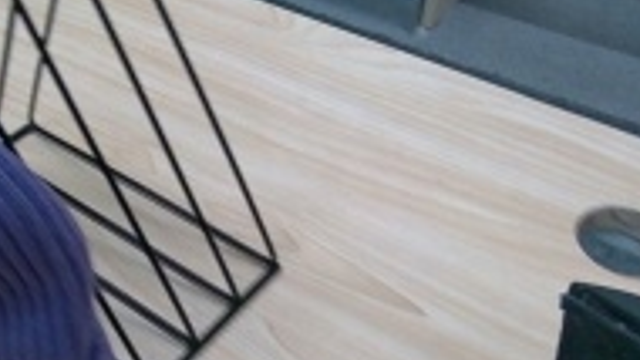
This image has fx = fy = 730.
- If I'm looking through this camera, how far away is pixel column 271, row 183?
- Roughly 42.1cm from the viewpoint.
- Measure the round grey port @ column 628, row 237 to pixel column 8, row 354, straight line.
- Roughly 31.8cm.
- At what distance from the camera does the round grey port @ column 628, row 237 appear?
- It's about 41.3cm away.
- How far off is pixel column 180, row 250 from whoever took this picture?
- Looks like 37.8cm.
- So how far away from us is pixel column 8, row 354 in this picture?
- Estimated at 24.3cm.
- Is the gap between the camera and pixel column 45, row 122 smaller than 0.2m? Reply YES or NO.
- NO.
